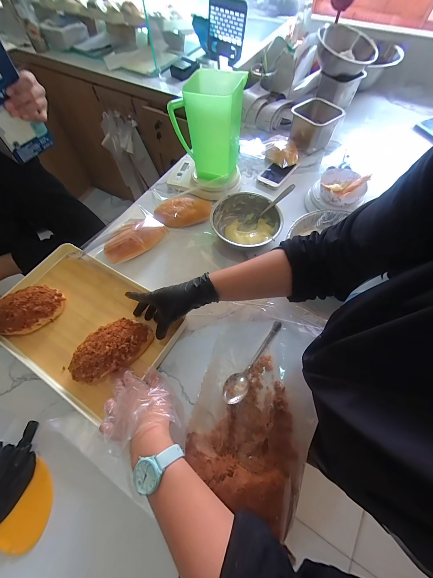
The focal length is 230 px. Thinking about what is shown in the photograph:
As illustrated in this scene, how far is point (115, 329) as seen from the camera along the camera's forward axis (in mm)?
407

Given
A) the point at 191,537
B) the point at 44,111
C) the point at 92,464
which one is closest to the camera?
the point at 191,537

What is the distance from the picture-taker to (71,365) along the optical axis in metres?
0.390

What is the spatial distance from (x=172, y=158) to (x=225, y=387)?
1152 millimetres

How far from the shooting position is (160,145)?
1090 millimetres

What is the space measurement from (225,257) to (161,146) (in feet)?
2.865

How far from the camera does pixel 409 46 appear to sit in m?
0.774

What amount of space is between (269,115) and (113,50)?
100.1 centimetres

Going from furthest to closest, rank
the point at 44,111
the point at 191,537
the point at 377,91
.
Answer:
1. the point at 377,91
2. the point at 44,111
3. the point at 191,537

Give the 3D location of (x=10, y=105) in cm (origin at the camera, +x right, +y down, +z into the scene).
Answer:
(-37.8, -33.6, 42.0)

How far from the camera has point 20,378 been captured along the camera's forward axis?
41.6 centimetres

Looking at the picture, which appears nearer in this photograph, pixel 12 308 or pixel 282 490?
pixel 282 490

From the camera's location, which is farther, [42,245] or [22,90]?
[42,245]

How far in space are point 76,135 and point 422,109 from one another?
5.947 ft

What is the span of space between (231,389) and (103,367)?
216 mm

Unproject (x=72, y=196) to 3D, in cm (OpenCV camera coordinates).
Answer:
(-51.4, -33.0, 81.6)

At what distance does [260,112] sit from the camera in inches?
29.12

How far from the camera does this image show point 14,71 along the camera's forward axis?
399 millimetres

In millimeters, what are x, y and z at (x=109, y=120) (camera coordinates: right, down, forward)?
(-525, -827, 1130)

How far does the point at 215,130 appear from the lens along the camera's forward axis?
502mm

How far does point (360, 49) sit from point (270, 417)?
103.0 centimetres

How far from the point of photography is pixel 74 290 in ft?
1.611
